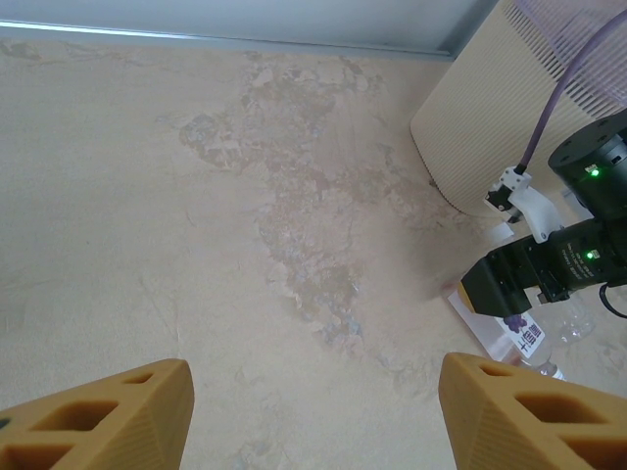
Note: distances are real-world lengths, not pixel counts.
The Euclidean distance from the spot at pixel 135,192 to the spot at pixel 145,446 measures 32.4 centimeters.
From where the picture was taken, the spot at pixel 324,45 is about 64.3 centimeters away.
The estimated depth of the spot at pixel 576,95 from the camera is 38.4 centimeters.
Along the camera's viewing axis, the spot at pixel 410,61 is 72.7 centimeters out.
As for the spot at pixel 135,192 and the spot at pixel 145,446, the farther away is the spot at pixel 135,192.
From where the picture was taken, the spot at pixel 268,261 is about 37.9 centimeters away.
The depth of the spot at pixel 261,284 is 36.3 centimeters.
